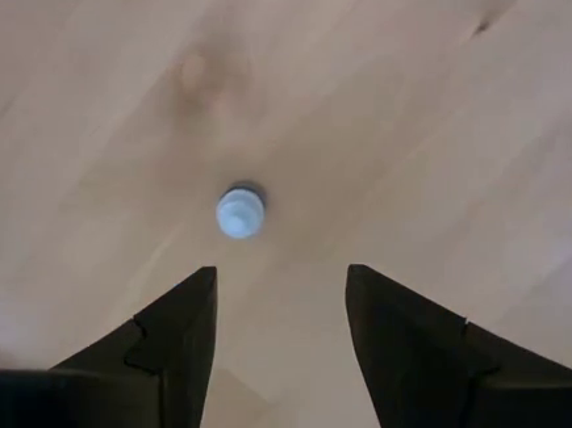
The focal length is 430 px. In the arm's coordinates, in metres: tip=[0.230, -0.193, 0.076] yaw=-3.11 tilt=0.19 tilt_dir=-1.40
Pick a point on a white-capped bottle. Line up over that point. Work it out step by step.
White-capped bottle: at (242, 214)
Going straight down, the gripper lands at: (258, 224)
Error right in the image: about -0.007 m
Error up in the image: about 0.005 m
Image right, in the arm's axes = (cos(yaw), sin(yaw)) = (cos(-3.11), sin(-3.11)) = (-1.000, -0.032)
Image up, in the arm's axes = (-sin(yaw), cos(yaw)) = (0.032, -1.000)
Move = error right * image right + error up * image up = -0.007 * (-1.000, -0.032) + 0.005 * (0.032, -1.000) = (0.007, -0.005) m
New position = tip + move = (0.230, -0.193) + (0.007, -0.005) = (0.237, -0.198) m
Distance to move = sqrt(0.007^2 + (-0.005)^2) = 0.009 m
Lined up before the move (within 0.02 m)? 0.009 < 0.02, so yes
